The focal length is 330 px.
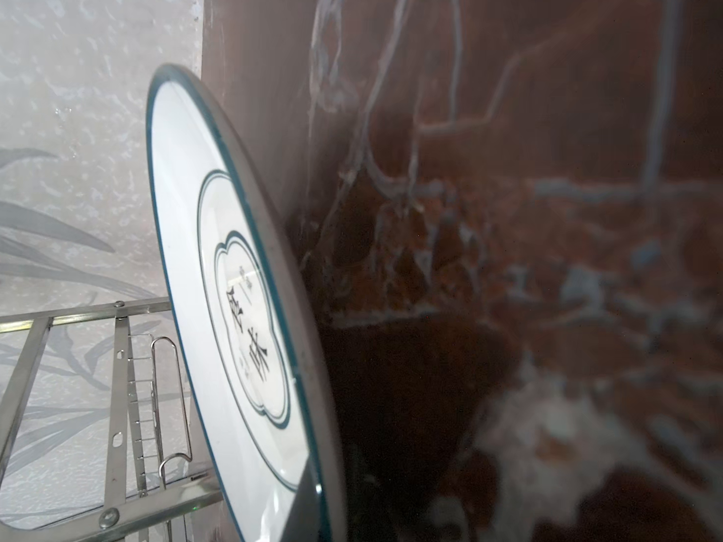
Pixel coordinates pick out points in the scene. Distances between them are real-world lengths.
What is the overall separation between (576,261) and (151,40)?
1.190 ft

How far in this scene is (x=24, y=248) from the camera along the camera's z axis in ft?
1.081

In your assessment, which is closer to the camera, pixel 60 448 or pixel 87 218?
pixel 87 218

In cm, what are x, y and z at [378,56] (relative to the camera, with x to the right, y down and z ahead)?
(0.4, -4.9, 8.2)

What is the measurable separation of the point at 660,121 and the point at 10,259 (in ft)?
1.661

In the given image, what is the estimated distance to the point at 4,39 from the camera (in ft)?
0.764

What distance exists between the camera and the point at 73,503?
687 mm

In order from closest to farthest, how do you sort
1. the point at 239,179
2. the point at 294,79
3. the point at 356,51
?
1. the point at 239,179
2. the point at 356,51
3. the point at 294,79

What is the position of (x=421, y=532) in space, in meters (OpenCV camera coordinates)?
(0.014, 0.057, 0.080)

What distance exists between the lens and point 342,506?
0.064m

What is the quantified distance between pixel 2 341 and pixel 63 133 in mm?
289

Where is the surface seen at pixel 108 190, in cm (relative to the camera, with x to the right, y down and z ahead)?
(-27.0, -8.0, 33.3)

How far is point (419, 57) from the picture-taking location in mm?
71

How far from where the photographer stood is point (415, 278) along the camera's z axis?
7.7cm

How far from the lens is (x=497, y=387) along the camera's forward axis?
6.1cm

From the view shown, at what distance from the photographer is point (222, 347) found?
179mm

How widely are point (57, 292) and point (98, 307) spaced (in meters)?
0.098

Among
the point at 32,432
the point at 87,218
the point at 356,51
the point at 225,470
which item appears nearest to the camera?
the point at 356,51

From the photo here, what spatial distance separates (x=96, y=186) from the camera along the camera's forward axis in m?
0.325

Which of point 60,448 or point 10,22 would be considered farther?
point 60,448

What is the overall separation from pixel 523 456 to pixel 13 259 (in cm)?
49.3

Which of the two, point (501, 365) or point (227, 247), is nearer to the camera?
point (501, 365)

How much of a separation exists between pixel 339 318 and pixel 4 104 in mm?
360
